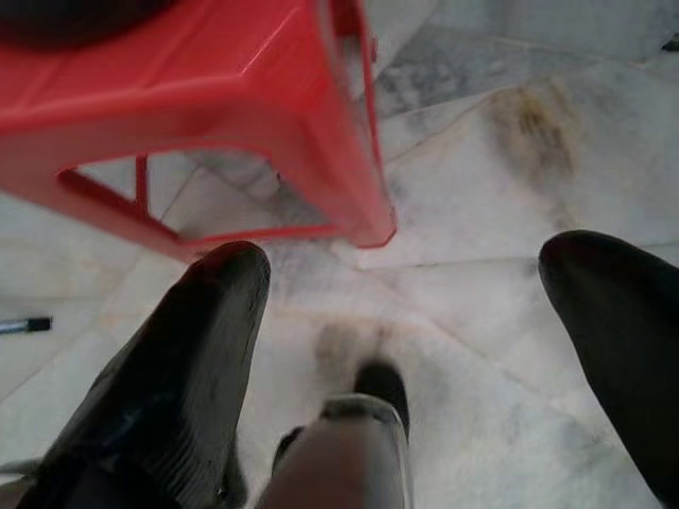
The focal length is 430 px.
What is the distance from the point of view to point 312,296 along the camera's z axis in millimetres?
640

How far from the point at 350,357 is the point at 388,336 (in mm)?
64

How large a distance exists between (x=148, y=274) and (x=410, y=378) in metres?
0.430

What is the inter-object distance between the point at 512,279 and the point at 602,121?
26.5 cm

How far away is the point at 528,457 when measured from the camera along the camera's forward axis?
582 millimetres

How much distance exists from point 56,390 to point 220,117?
2.189 feet

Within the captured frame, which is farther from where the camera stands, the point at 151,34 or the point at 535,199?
the point at 535,199

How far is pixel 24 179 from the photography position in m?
0.283

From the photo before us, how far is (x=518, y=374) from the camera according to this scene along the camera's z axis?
594 millimetres

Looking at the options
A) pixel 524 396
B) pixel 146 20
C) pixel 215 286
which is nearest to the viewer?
pixel 215 286

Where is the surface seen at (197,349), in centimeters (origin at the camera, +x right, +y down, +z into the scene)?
(-2.1, 1.5, 6.4)

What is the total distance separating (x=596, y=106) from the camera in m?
0.623

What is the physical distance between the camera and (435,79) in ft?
2.134

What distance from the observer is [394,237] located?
2.070ft

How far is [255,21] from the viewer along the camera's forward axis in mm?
202

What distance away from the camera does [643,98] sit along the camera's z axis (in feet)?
2.029

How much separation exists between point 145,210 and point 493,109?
0.498m

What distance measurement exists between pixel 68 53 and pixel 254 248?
16.8cm

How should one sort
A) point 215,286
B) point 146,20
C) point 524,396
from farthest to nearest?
point 524,396 > point 146,20 > point 215,286

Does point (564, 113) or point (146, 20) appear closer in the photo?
point (146, 20)

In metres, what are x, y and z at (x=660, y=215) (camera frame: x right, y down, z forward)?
(0.447, -0.046, 0.600)

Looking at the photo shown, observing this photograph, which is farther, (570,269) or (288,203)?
(288,203)

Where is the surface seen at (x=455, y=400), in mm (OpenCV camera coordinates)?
(161, 212, 600)
